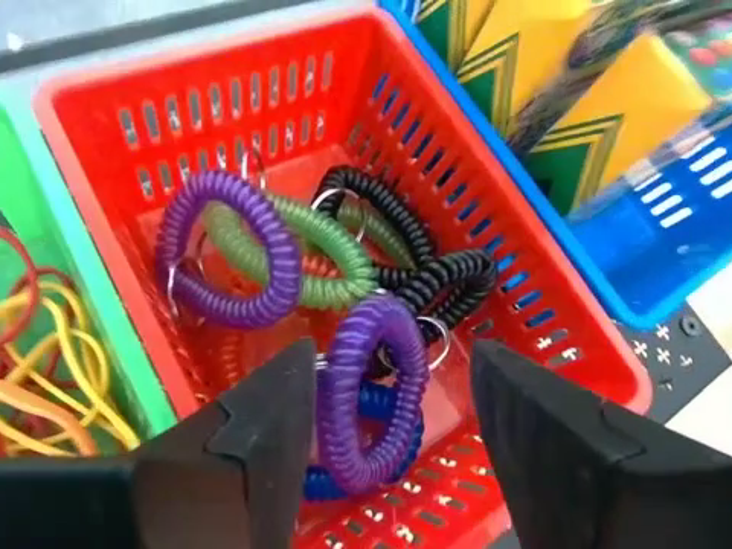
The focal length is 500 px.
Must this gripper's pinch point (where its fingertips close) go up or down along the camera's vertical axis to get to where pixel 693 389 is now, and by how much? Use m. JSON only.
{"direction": "down", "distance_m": 0.029}

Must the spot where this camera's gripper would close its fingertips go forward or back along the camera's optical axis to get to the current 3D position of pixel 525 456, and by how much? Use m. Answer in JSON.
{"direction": "back", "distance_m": 0.030}

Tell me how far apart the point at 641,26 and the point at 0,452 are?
0.663ft

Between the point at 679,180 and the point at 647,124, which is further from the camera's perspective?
the point at 679,180

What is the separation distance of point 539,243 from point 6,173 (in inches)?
6.13

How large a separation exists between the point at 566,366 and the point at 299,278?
88 millimetres

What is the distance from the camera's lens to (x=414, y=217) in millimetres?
181

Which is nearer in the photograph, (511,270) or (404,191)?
(511,270)

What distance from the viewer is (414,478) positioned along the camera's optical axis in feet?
0.505

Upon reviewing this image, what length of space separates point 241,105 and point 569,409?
5.49 inches

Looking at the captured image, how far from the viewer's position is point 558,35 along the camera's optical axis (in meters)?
0.143

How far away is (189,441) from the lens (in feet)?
0.206

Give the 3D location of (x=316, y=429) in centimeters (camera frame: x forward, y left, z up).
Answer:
(13.1, 1.3, -4.1)

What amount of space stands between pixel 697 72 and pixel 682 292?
0.211 feet

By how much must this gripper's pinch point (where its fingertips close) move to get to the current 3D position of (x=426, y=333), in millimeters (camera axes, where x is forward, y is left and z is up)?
(56, -13, 0)

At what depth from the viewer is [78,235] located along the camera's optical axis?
0.372 ft

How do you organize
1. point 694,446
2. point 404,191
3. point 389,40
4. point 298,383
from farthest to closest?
point 404,191 > point 389,40 > point 298,383 > point 694,446

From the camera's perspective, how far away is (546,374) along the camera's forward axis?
8.5 cm

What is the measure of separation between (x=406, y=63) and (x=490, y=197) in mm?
54

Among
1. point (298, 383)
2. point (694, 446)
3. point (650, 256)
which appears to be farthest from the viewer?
point (650, 256)

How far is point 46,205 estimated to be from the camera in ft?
0.388

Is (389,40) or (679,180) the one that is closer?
(389,40)

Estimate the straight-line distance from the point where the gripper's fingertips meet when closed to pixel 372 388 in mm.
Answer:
46

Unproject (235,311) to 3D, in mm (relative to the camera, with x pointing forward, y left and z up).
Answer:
(143, 38, -11)

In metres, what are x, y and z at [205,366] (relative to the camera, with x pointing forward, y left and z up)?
(0.155, 0.051, -0.029)

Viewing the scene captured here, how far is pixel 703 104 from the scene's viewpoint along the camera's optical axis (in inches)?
5.13

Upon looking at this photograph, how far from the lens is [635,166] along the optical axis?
0.532 feet
